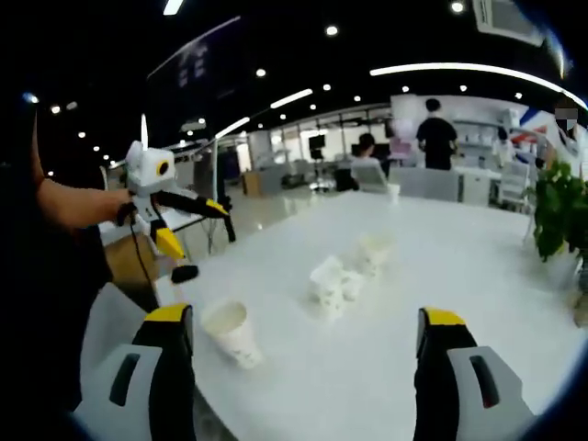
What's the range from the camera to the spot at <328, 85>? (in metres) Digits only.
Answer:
3.688
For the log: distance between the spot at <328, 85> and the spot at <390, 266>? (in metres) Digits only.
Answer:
4.602
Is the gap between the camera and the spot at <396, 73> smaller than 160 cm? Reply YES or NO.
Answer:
NO
